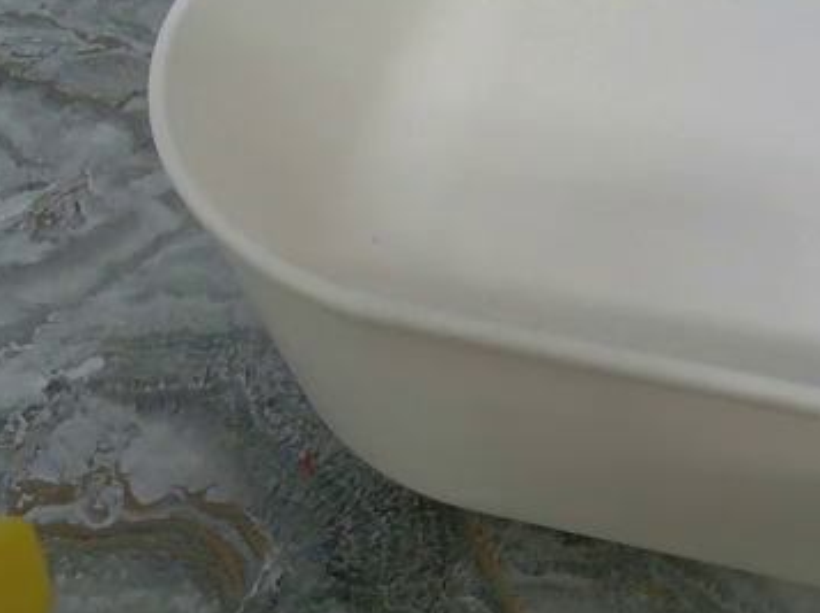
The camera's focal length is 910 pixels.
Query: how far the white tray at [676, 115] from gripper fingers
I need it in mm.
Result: 151
